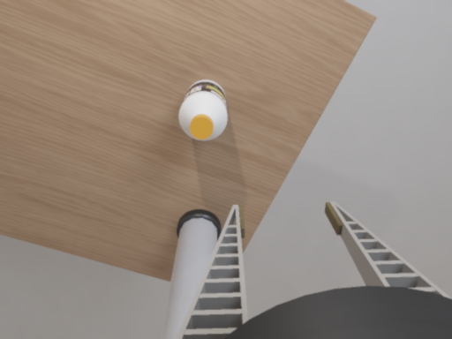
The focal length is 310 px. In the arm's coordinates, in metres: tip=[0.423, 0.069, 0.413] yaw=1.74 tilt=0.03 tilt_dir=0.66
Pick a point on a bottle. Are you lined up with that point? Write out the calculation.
Bottle: at (204, 110)
Where the gripper would land: (239, 78)
Error right in the image ≈ -0.054 m
Error up in the image ≈ -0.017 m
Image right, in the arm's axes = (cos(yaw), sin(yaw)) = (cos(1.74), sin(1.74)) = (-0.168, 0.986)
Image up, in the arm's axes = (-sin(yaw), cos(yaw)) = (-0.986, -0.168)
Move = error right * image right + error up * image up = -0.054 * (-0.168, 0.986) + (-0.017) * (-0.986, -0.168) = (0.026, -0.050) m
New position = tip + move = (0.423, 0.069) + (0.026, -0.050) = (0.449, 0.019) m
Length of the move = sqrt(0.026^2 + (-0.050)^2) = 0.056 m
Lined up (within 0.02 m)? 0.056 >= 0.02, so no
